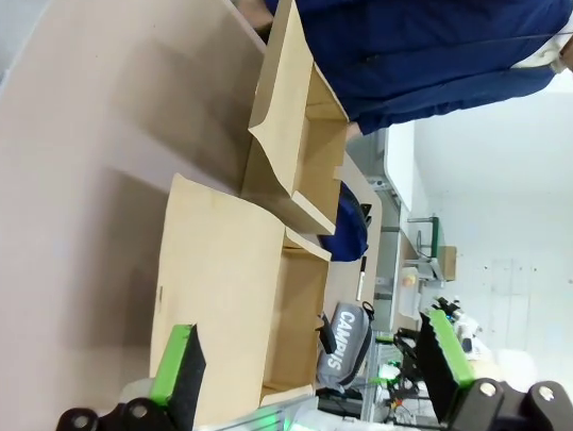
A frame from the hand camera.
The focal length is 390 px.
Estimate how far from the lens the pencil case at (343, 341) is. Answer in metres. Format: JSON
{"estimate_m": 0.889}

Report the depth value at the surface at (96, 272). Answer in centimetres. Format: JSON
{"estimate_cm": 34.8}

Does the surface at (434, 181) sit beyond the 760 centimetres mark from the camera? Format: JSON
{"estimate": false}

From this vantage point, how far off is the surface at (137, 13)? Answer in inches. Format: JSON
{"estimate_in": 14.8}

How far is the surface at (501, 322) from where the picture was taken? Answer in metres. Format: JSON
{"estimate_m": 3.034}

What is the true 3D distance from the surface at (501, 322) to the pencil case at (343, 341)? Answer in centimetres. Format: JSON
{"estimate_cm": 288.4}

